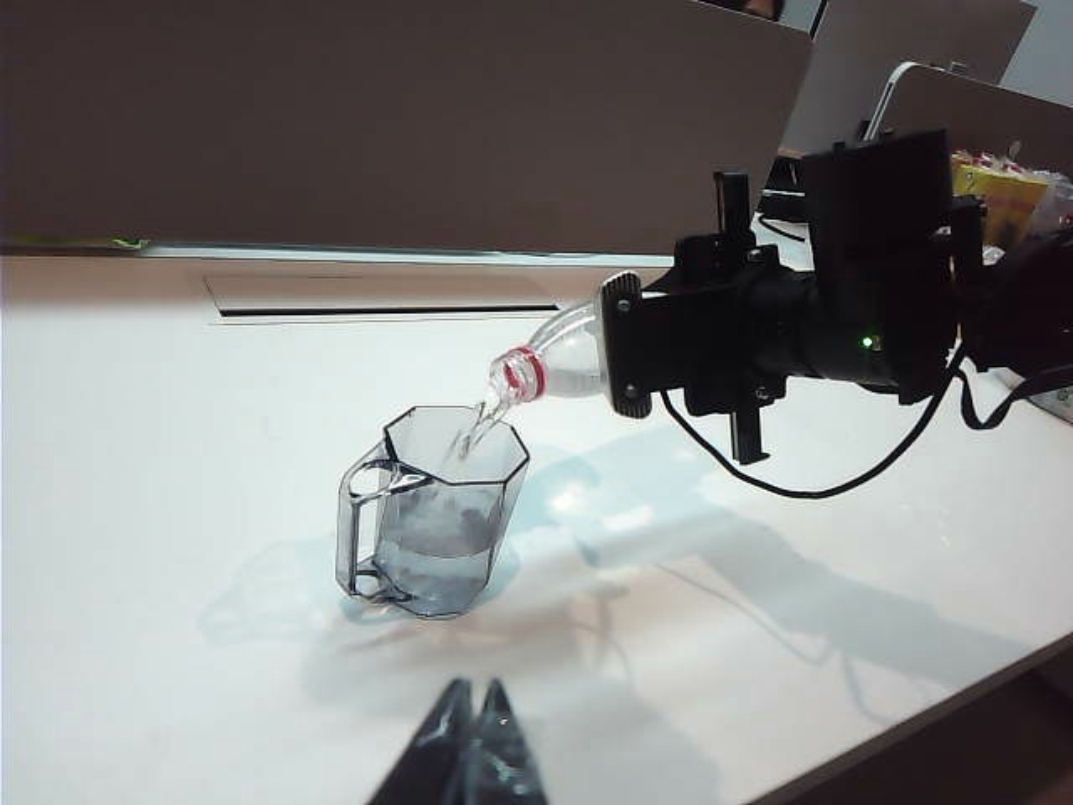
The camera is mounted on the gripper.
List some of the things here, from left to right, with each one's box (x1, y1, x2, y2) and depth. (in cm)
clear plastic pitcher: [335, 406, 528, 617]; 41.6 cm
yellow snack package: [952, 161, 1048, 250]; 120.9 cm

